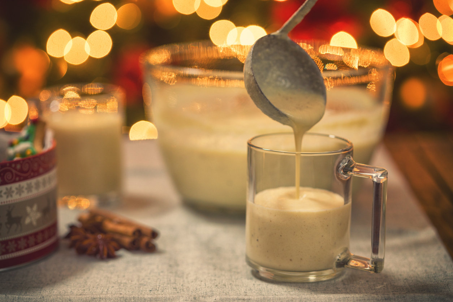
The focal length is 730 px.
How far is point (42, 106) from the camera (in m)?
0.679
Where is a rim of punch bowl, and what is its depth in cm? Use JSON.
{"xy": [239, 52], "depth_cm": 71.2}
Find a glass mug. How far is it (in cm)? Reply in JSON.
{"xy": [309, 216], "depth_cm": 52.2}
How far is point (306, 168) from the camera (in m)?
0.536
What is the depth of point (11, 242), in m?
0.553
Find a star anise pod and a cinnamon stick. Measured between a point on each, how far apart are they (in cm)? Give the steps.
Star anise pod: pixel (92, 243), depth: about 58.8 cm
Cinnamon stick: pixel (125, 221), depth: about 62.4 cm
Difference in the image plane: about 2.5 cm
Depth difference = 62.4 - 58.8 = 3.6 cm
Distance = sqrt(difference in the image plane^2 + depth difference^2) = sqrt(2.5^2 + 3.6^2) = 4.4 cm
